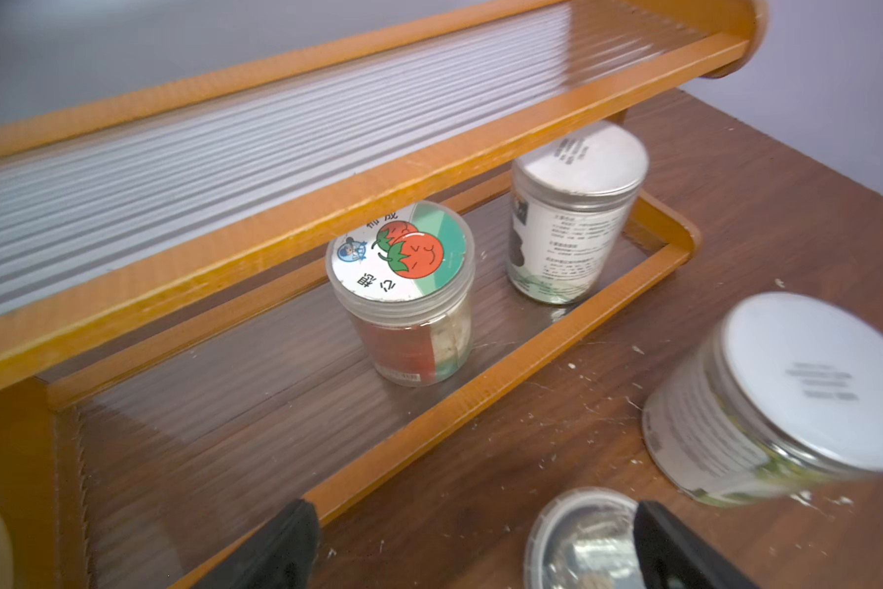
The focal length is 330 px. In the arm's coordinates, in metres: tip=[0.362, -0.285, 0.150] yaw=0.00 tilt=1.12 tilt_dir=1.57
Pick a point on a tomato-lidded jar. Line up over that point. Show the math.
Tomato-lidded jar: pixel (401, 254)
Going straight down, the gripper lands at: (467, 549)
Offset right in the picture ≈ -0.040 m
Offset up in the picture ≈ 0.124 m
Picture right, in the arm's axes = (cos(yaw), sin(yaw)) = (cos(0.00), sin(0.00)) = (1.000, 0.000)
Picture up, in the arm's axes = (-sin(yaw), cos(yaw)) = (0.000, 1.000)
Move = offset right · picture right + offset up · picture up = -0.040 · (1.000, 0.000) + 0.124 · (0.000, 1.000) = (-0.040, 0.124) m
Goal = tip + move = (0.362, -0.285) + (-0.040, 0.124) = (0.322, -0.161) m
Distance to move = √((-0.040)² + 0.124²) = 0.130 m
Already lined up (within 0.02 m)? 0.130 ≥ 0.02, so no
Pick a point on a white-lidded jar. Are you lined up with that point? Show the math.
White-lidded jar: pixel (580, 160)
Going straight down, the gripper lands at: (467, 549)
Offset right in the picture ≈ 0.070 m
Offset up in the picture ≈ 0.186 m
Picture right, in the arm's axes = (cos(yaw), sin(yaw)) = (cos(0.00), sin(0.00)) = (1.000, 0.000)
Picture up, in the arm's axes = (-sin(yaw), cos(yaw)) = (0.000, 1.000)
Move = offset right · picture right + offset up · picture up = 0.070 · (1.000, 0.000) + 0.186 · (0.000, 1.000) = (0.070, 0.186) m
Goal = tip + move = (0.362, -0.285) + (0.070, 0.186) = (0.432, -0.099) m
Distance to move = √(0.070² + 0.186²) = 0.199 m
Lined up (within 0.02 m)? 0.199 ≥ 0.02, so no
